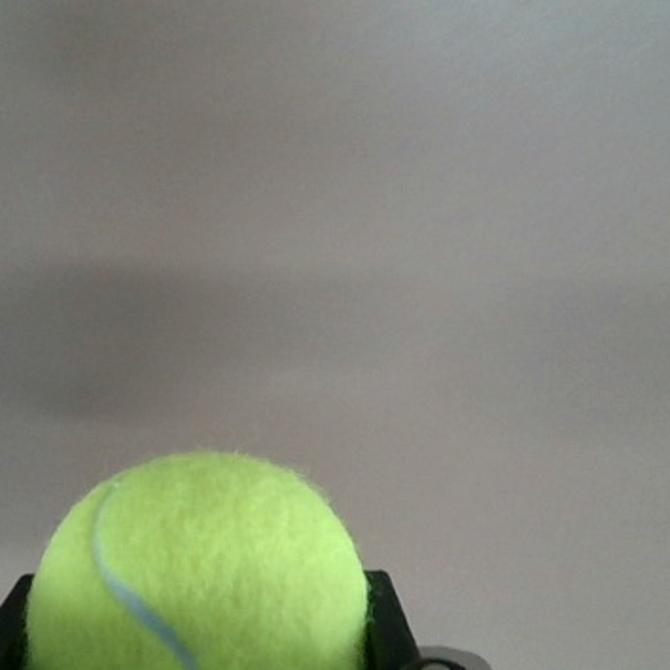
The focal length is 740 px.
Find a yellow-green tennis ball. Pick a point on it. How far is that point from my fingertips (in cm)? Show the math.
Where the fingertips would meet: pixel (204, 600), depth ~ 16.4 cm
Yellow-green tennis ball: pixel (195, 623), depth ~ 11.4 cm
Forward = object depth - fingertip depth = 11.4 - 16.4 = -5.0 cm
Right of the fingertips ~ 0.2 cm
Down from the fingertips ~ -1.4 cm
Total distance = sqrt(forward**2 + right**2 + down**2) = sqrt((-5.0)**2 + 0.2**2 + (-1.4)**2) = 5.2 cm
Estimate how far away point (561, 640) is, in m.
0.354
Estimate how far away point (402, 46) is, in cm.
23.8
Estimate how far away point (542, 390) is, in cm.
29.2
